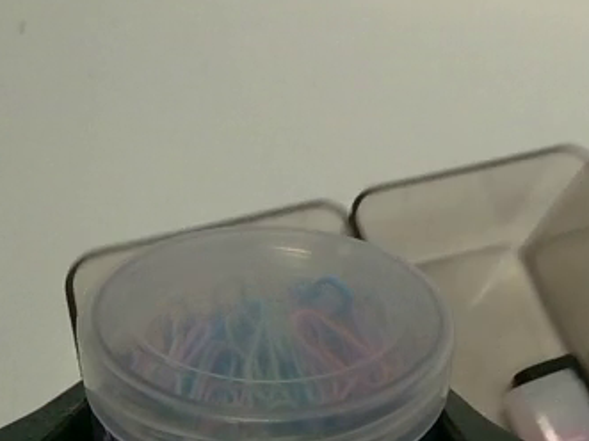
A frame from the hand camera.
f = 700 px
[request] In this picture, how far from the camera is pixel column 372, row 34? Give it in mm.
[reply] 316
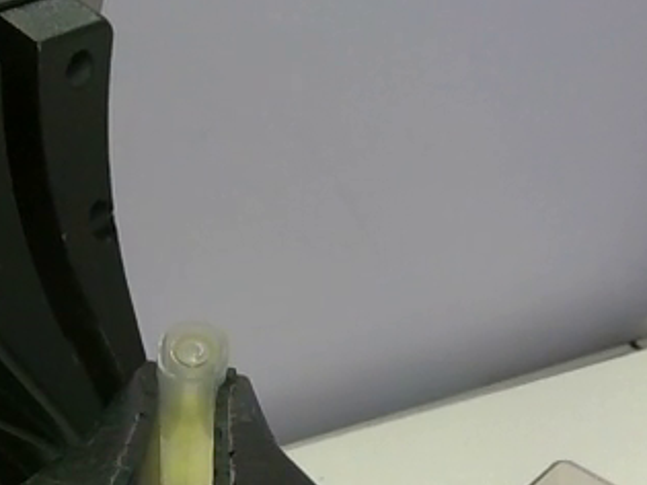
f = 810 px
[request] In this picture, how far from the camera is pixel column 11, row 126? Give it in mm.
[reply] 148
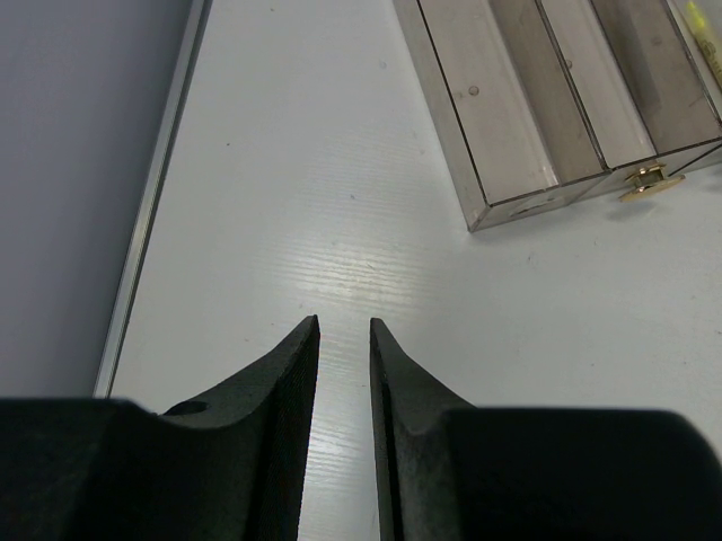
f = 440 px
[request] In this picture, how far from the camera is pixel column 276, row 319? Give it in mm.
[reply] 330
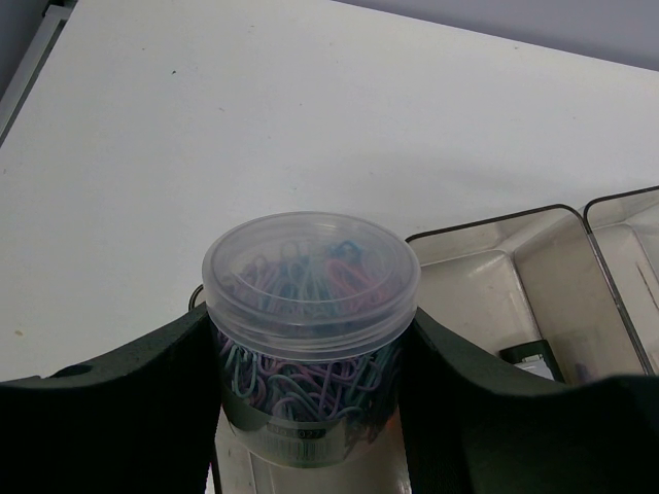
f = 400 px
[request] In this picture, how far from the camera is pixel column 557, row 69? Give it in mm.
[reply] 253
